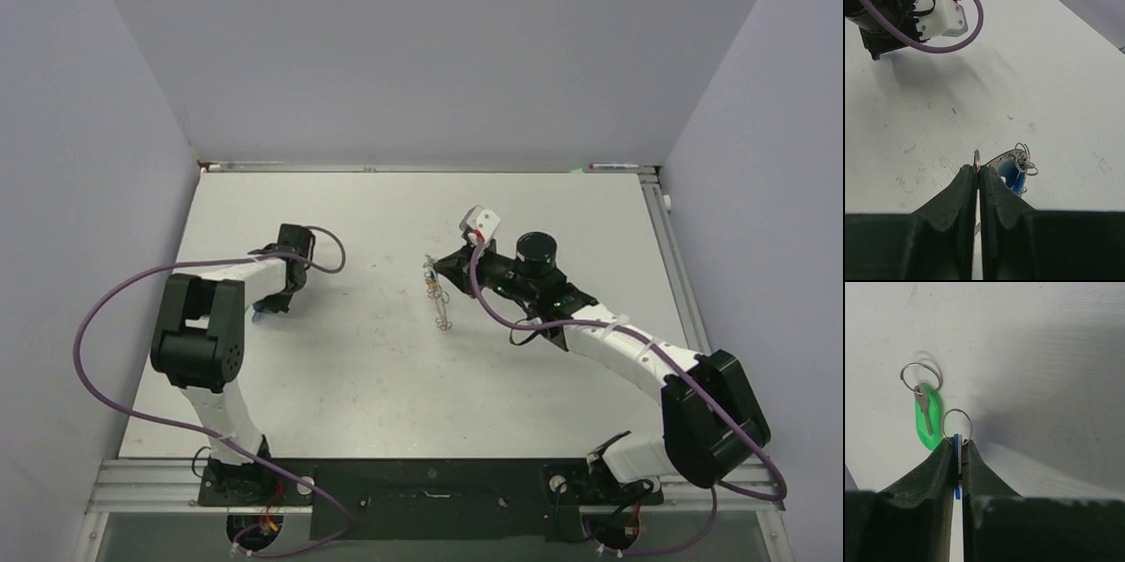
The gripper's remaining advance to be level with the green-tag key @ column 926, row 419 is 0.9 inches.
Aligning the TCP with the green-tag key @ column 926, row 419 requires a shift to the left.
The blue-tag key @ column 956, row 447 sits 0.9 inches from the gripper's fingertips.
